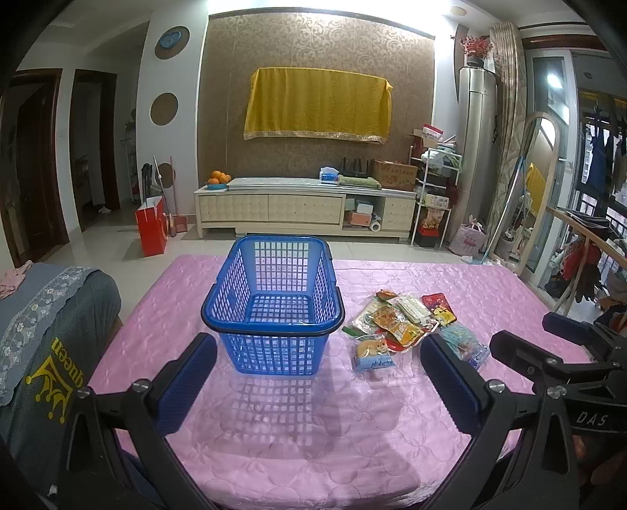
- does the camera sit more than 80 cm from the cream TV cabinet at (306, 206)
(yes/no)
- Yes
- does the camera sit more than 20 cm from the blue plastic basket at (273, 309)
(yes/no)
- Yes
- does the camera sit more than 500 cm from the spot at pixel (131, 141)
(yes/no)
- No
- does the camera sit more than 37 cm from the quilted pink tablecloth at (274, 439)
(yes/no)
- No
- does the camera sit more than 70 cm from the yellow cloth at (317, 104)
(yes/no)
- Yes
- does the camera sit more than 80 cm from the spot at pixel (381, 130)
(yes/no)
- Yes
